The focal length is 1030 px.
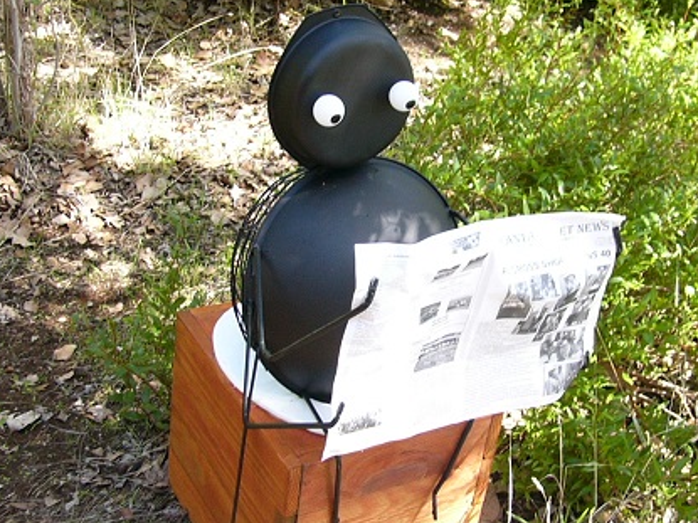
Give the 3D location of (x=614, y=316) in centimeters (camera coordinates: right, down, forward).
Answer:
(71, 15, 273)

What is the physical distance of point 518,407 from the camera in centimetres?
214

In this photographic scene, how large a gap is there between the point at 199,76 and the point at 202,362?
2.51 metres

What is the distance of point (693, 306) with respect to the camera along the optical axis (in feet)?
9.21

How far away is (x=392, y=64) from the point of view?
2016 mm

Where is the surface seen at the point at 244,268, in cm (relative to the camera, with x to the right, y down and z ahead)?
(-21, 1, 211)

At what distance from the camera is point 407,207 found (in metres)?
2.10

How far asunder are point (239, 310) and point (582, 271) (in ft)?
2.73

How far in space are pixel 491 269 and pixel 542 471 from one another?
1.04 metres

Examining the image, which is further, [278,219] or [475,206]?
[475,206]

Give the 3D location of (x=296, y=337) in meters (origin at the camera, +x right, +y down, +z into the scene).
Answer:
(-0.10, 0.15, 2.04)

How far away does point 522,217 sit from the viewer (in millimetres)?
1919

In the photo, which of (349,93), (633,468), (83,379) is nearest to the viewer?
(349,93)

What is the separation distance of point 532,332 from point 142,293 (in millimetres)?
1811

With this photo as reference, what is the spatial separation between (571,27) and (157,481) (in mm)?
3535

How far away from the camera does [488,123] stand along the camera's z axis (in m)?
3.20

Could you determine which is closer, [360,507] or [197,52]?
[360,507]

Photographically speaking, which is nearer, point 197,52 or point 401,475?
point 401,475

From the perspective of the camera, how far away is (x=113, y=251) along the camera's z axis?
3.73 m

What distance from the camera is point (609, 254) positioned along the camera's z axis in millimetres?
2032

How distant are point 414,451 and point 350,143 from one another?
695mm

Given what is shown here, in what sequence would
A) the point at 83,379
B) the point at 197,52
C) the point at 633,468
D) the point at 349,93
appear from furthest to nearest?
the point at 197,52, the point at 83,379, the point at 633,468, the point at 349,93

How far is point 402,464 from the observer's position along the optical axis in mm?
2254
